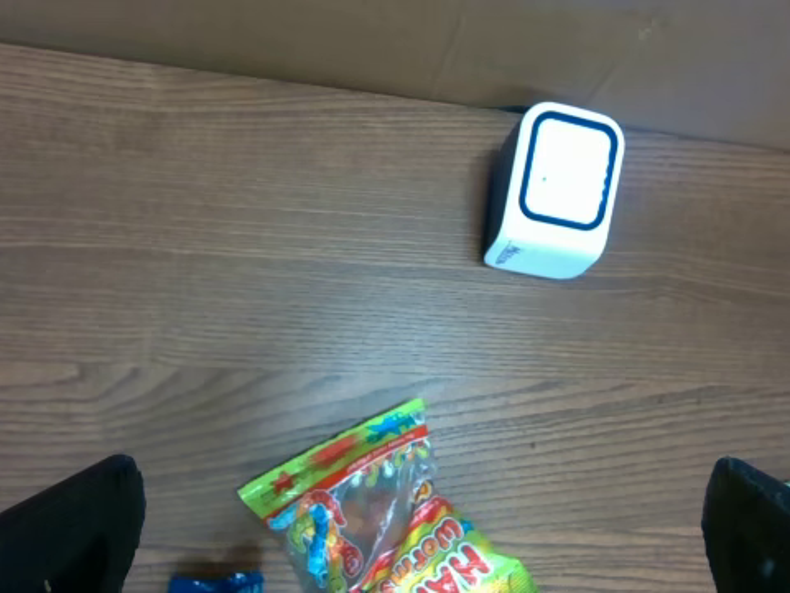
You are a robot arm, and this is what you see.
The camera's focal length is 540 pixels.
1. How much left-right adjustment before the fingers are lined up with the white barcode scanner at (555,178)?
Right by 0.108 metres
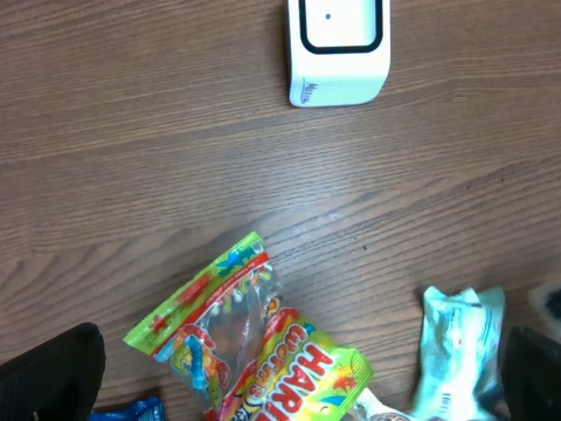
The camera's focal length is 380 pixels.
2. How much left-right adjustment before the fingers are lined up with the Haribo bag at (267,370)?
Left by 0.024 metres
